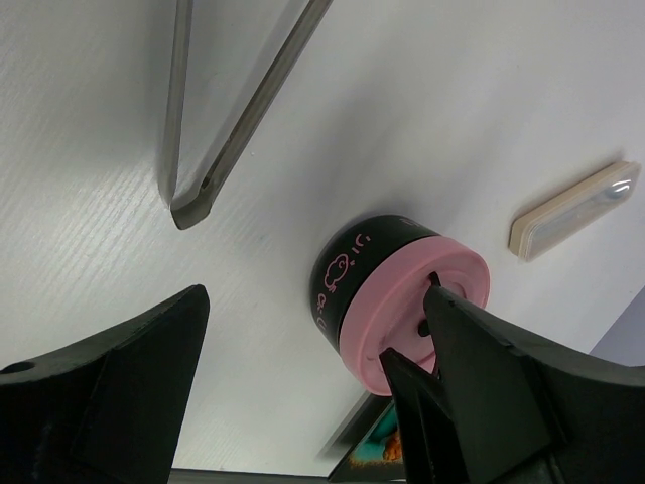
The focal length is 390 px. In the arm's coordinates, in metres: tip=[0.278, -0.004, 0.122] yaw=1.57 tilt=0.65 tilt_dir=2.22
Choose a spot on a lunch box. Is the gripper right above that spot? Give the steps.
Lunch box: pixel (398, 296)
Where the gripper would land: (221, 199)
Error right in the image ≈ 0.082 m
Error up in the image ≈ -0.055 m
Image right, in the arm's axes = (cos(yaw), sin(yaw)) = (cos(1.57), sin(1.57)) = (0.001, 1.000)
Image up, in the arm's axes = (-sin(yaw), cos(yaw)) = (-1.000, 0.001)
Move = error right · image right + error up · image up = 0.082 · (0.001, 1.000) + (-0.055) · (-1.000, 0.001) = (0.055, 0.082) m
Target = tip + move = (0.278, -0.004) + (0.055, 0.082) = (0.333, 0.078) m
Distance to move = √(0.055² + 0.082²) = 0.099 m
Lined up (within 0.02 m)? 0.099 ≥ 0.02, so no
